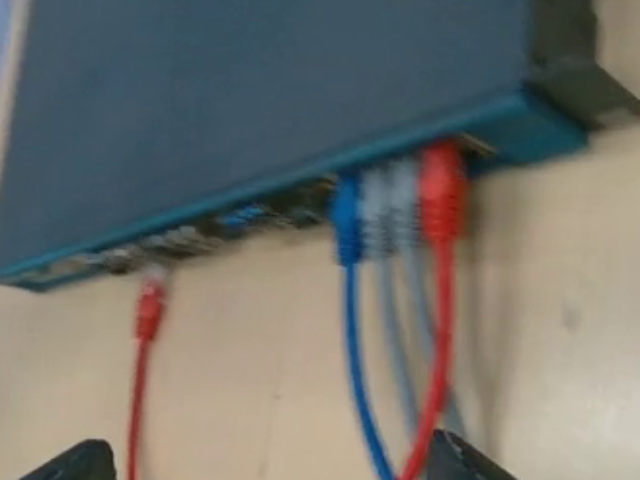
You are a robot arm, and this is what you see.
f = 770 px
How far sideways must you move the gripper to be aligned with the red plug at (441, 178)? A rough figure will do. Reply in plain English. Close to 56 millimetres to the right.
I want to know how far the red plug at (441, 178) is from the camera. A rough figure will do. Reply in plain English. 268 millimetres from the camera.
